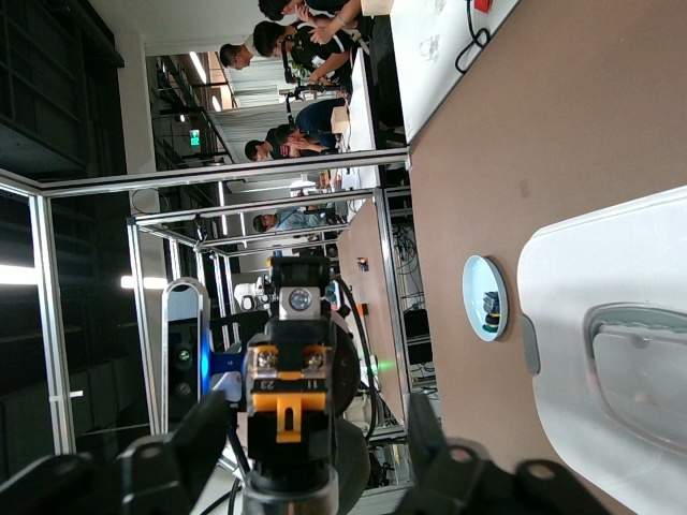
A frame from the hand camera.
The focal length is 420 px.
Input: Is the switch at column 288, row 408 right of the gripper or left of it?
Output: left
